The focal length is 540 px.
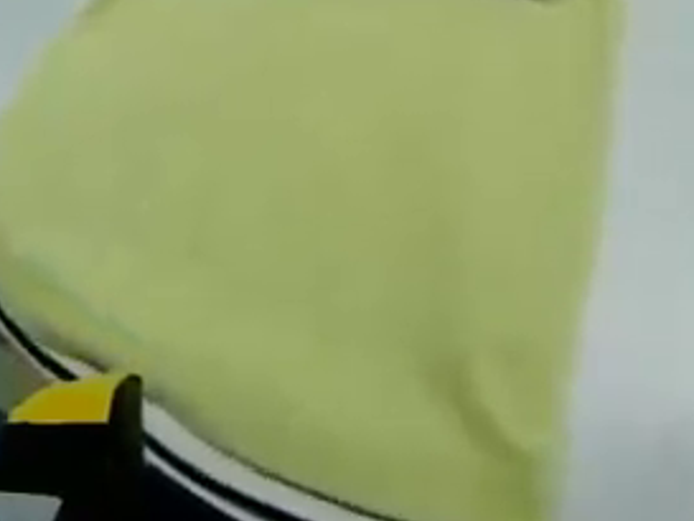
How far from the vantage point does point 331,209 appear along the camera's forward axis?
0.622 ft

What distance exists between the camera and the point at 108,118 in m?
0.265

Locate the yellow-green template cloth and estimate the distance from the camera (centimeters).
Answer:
(321, 222), 18.8 centimeters

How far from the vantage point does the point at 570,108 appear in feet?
0.584

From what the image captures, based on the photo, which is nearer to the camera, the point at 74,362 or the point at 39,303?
the point at 74,362

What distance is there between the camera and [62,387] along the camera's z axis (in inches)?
4.10

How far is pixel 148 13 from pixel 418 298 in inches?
10.77

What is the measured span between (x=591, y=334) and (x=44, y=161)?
278 millimetres

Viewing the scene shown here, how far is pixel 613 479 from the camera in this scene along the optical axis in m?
0.120

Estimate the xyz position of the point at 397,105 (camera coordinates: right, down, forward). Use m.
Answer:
(0.019, -0.060, 0.204)

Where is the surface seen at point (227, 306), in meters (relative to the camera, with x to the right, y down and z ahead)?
(-0.041, 0.017, 0.183)

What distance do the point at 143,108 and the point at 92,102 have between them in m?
0.048

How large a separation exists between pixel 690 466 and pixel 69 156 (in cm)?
29.7

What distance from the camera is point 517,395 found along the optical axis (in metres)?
0.138

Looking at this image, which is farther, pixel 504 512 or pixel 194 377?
pixel 194 377

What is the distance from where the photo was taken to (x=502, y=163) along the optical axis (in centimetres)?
17.6

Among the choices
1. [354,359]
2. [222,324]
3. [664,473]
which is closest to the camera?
[664,473]

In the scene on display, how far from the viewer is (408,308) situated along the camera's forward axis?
16.2 centimetres
